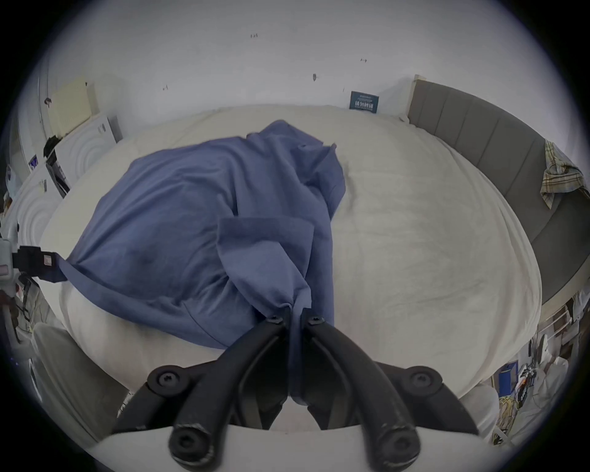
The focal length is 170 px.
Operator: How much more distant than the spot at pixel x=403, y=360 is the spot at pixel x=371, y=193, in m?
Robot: Approximately 0.149 metres
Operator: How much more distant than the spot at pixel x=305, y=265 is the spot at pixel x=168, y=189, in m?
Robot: Approximately 0.104 metres
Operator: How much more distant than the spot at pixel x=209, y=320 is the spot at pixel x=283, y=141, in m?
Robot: Approximately 0.192 metres
